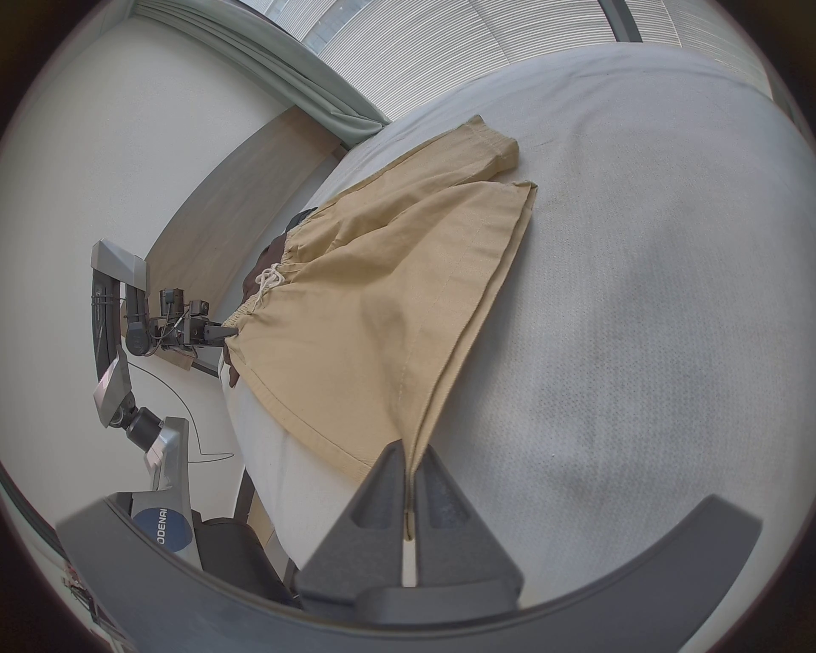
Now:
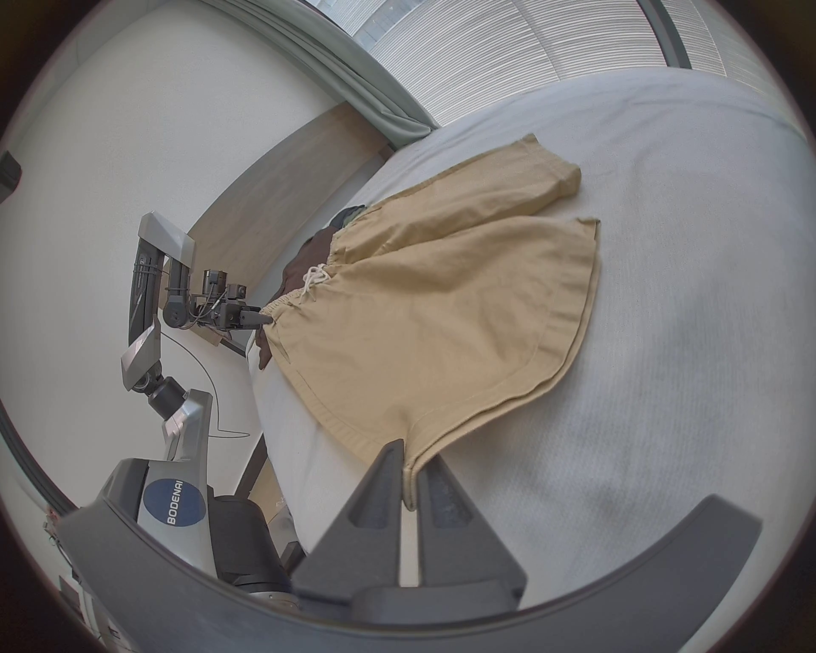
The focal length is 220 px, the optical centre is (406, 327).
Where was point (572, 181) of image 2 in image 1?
[509, 155]
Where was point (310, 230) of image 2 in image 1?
[267, 239]
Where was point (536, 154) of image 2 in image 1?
[479, 133]
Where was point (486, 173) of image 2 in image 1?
[429, 159]
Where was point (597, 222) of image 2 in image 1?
[532, 186]
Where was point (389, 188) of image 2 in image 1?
[342, 187]
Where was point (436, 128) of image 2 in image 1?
[387, 123]
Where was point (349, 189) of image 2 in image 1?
[304, 193]
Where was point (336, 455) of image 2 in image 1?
[303, 460]
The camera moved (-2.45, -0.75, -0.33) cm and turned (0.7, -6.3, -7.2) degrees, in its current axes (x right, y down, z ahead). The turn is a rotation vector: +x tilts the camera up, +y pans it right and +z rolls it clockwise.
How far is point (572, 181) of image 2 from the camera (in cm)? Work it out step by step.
Same point in image 1: (509, 155)
Lens distortion: too large to triangulate
Depth ~ 15.3 cm
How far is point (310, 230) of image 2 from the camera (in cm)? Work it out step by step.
Same point in image 1: (267, 239)
Lens distortion: too large to triangulate
Depth ~ 97.1 cm
